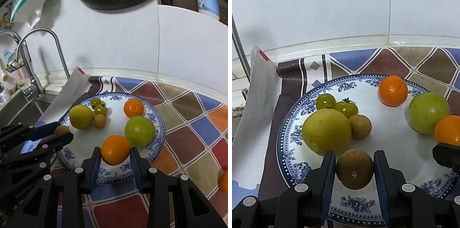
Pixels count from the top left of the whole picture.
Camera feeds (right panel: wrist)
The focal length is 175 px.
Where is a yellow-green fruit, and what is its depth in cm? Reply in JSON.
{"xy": [326, 131], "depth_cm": 15.7}
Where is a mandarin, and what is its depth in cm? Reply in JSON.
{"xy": [392, 91], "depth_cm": 21.5}
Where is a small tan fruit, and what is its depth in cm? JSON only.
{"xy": [360, 126], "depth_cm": 18.6}
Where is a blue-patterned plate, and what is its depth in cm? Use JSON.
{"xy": [356, 212], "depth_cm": 12.9}
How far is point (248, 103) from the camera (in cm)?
17.9
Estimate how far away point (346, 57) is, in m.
0.27
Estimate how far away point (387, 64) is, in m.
0.29
